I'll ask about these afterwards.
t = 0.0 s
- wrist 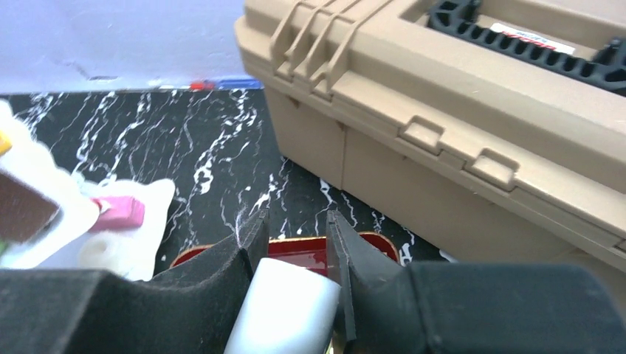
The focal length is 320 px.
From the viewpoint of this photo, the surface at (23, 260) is 0.216 m away.
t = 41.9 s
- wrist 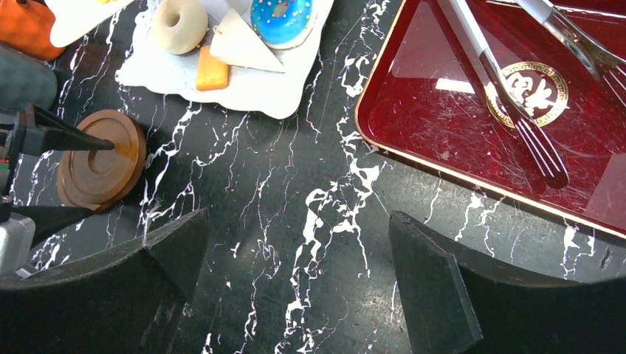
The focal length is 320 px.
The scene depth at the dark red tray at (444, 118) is 0.269 m.
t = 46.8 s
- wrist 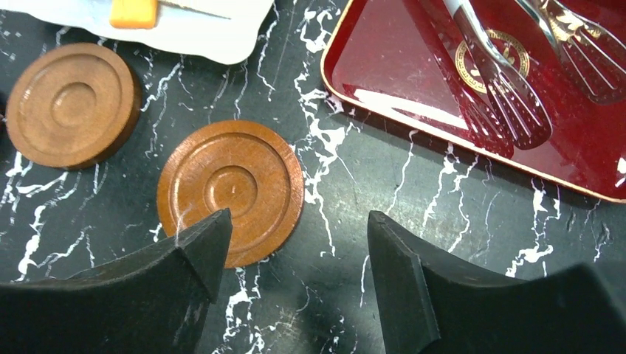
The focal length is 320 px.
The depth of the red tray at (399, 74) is 0.251 m.
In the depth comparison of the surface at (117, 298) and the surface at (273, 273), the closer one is the surface at (117, 298).
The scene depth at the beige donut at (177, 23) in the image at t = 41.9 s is 0.350 m.
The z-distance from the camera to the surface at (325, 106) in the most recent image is 0.253 m.
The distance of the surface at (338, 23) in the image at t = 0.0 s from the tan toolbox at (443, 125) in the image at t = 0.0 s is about 0.105 m.
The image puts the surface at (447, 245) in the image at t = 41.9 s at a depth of 0.098 m.
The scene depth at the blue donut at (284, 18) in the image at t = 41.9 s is 0.301 m.
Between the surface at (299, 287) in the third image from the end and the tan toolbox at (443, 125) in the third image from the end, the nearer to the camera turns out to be the surface at (299, 287) in the third image from the end.
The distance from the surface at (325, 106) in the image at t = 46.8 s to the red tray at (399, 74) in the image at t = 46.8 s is 0.063 m.
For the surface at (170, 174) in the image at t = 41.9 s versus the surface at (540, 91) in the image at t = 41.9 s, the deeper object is the surface at (170, 174) in the image at t = 41.9 s.
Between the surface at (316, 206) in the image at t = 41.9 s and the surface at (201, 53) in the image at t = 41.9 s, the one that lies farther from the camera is the surface at (201, 53) in the image at t = 41.9 s.
